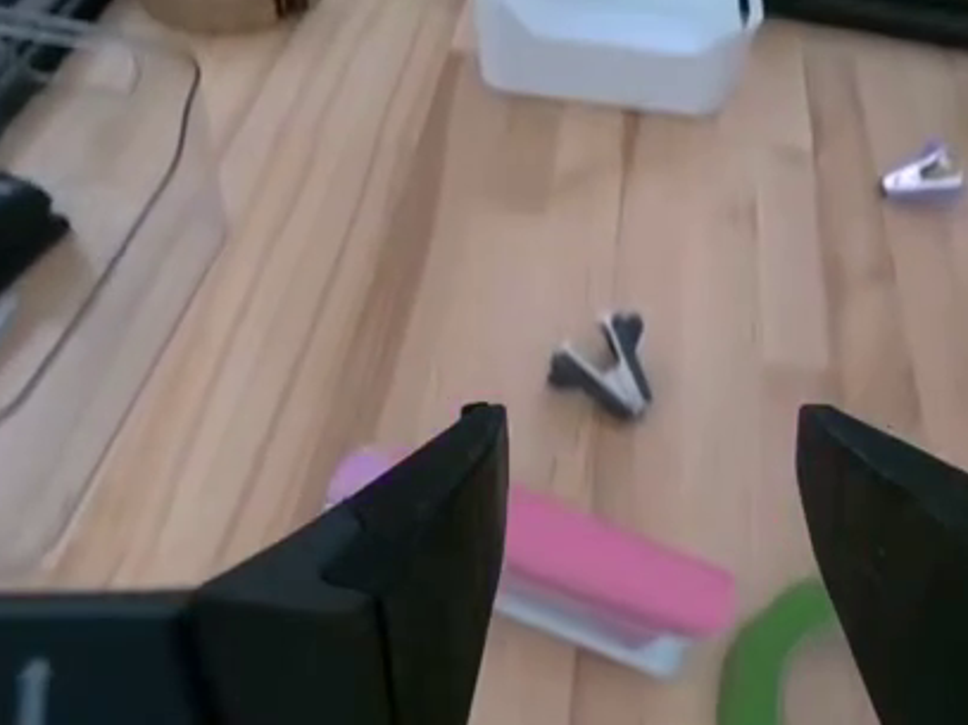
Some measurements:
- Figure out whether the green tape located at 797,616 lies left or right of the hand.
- right
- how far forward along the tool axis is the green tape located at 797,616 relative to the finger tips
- roughly 7.0 in
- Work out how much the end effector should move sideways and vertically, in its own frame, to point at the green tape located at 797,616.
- right by 3.2 in, down by 7.4 in
